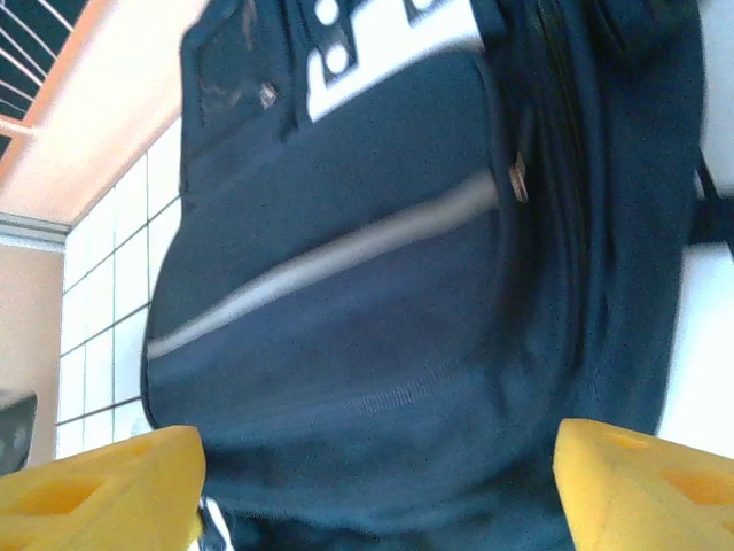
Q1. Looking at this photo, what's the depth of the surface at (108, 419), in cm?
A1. 54.2 cm.

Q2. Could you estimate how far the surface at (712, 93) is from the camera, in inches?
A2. 7.3 in.

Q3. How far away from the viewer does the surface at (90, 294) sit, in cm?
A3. 63.6 cm.

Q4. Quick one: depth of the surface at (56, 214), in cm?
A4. 73.7 cm.

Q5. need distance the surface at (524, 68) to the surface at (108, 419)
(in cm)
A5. 57.7 cm.

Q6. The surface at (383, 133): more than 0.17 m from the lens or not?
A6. Yep.

